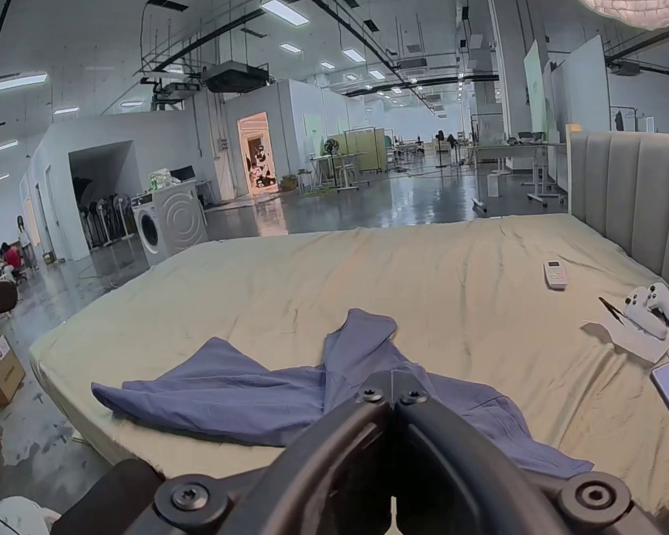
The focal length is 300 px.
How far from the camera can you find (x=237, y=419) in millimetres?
395

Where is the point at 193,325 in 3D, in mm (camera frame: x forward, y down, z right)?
(729, 154, -376)

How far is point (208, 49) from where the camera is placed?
6.121 metres

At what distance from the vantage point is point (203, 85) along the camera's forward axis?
6.754 meters

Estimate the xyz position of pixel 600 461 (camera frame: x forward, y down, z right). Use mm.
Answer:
(194, 240, 289)

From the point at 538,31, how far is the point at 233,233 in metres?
6.964

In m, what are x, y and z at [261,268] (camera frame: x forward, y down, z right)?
(1.043, 0.005, -0.261)

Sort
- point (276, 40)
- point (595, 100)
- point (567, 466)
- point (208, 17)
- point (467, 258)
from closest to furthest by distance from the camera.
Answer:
point (567, 466) → point (467, 258) → point (595, 100) → point (208, 17) → point (276, 40)

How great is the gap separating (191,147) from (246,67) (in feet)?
9.083

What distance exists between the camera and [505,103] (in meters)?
4.665

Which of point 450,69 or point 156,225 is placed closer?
point 156,225

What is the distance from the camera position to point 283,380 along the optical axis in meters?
0.480

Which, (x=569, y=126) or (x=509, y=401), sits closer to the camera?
(x=509, y=401)

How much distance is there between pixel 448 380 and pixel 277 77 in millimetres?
8843

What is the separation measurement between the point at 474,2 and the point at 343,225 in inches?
252.21

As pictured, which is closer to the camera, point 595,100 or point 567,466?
point 567,466

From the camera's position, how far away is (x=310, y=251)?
3.656ft

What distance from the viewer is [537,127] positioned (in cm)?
315.3

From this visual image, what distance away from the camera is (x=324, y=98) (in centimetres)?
728.2

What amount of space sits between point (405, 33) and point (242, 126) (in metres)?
5.151

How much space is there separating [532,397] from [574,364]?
105 mm

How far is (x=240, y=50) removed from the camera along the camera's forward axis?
622.7cm

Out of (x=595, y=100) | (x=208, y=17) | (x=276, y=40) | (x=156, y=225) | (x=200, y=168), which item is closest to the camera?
(x=595, y=100)
